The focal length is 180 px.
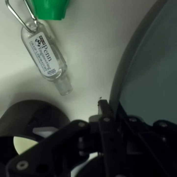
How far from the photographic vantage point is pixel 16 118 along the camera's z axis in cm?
20.9

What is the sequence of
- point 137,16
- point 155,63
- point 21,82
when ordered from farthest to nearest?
point 21,82, point 137,16, point 155,63

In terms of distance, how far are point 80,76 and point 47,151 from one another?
16.6 cm

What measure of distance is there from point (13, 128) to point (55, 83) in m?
0.09

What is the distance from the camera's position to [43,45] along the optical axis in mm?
212

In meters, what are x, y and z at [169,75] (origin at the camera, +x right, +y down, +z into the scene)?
(0.084, -0.014, 0.195)

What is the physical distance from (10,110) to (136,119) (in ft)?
0.57

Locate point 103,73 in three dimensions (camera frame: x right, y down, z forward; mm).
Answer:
(21, -20, 252)

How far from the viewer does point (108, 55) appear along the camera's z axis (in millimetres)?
241

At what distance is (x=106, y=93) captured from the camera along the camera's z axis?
0.27 meters

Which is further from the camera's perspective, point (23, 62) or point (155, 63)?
point (23, 62)

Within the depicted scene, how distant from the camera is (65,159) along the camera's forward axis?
10.4 centimetres

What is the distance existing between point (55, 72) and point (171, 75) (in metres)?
0.13

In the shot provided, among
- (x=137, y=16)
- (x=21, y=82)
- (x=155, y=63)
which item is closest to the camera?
(x=155, y=63)

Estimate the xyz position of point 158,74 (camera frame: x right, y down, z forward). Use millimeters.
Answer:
(71, -15, 191)

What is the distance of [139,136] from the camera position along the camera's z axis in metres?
0.10

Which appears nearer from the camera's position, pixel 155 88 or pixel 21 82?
pixel 155 88

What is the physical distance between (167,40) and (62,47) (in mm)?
122

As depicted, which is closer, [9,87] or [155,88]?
[155,88]

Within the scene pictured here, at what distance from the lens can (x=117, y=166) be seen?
7.7 cm

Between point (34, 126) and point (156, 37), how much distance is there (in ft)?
0.52

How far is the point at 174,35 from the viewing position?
0.17m

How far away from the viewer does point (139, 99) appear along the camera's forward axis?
19.8cm
